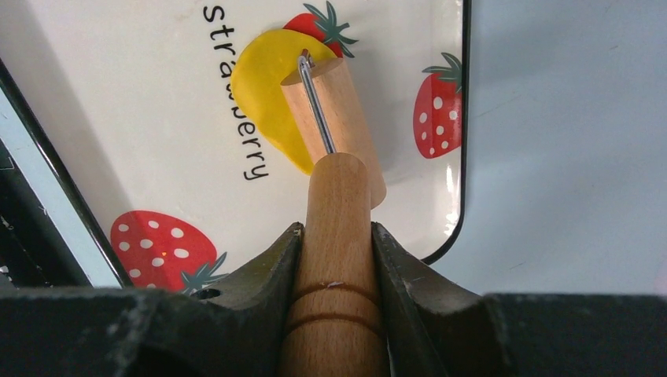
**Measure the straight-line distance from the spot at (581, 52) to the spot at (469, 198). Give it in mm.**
160 mm

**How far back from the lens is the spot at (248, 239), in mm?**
252 mm

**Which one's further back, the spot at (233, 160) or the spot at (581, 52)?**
the spot at (581, 52)

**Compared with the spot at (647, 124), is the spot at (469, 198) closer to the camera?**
yes

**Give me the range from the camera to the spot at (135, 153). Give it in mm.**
201 mm

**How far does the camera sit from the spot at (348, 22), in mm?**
214 mm

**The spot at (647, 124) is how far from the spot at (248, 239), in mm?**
442 mm

